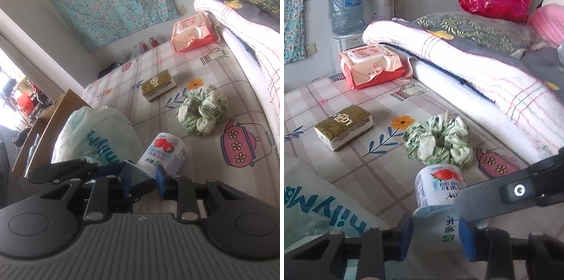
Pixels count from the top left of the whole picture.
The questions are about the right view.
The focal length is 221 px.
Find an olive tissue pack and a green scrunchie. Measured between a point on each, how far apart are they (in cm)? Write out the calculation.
Olive tissue pack: at (344, 127), depth ~ 28.3 cm
Green scrunchie: at (438, 140), depth ~ 27.0 cm
Difference across the image ~ 13.1 cm
Depth difference = 28.3 - 27.0 = 1.3 cm
Distance = sqrt(difference across the image**2 + depth difference**2) = sqrt(13.1**2 + 1.3**2) = 13.2 cm
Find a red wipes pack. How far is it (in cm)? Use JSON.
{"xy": [372, 65], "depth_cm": 39.7}
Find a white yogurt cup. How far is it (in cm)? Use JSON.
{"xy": [438, 186], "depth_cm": 17.2}
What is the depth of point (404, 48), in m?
0.46
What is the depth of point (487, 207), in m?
0.11
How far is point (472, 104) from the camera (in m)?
0.35
